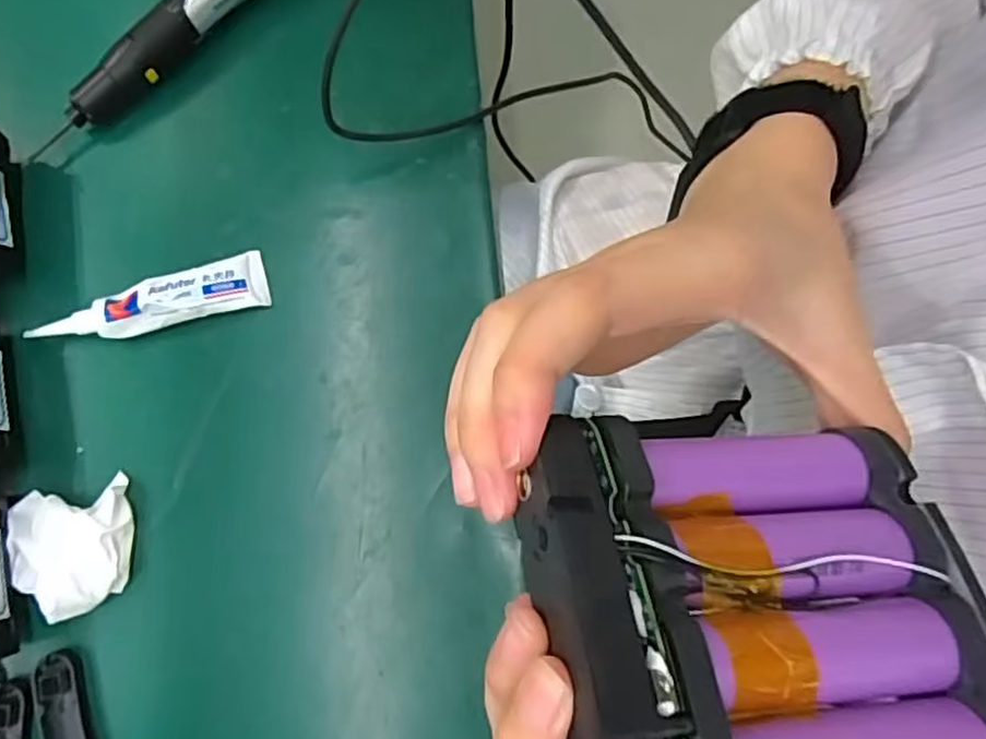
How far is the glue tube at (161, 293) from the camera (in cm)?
46.2
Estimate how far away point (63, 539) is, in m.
0.42
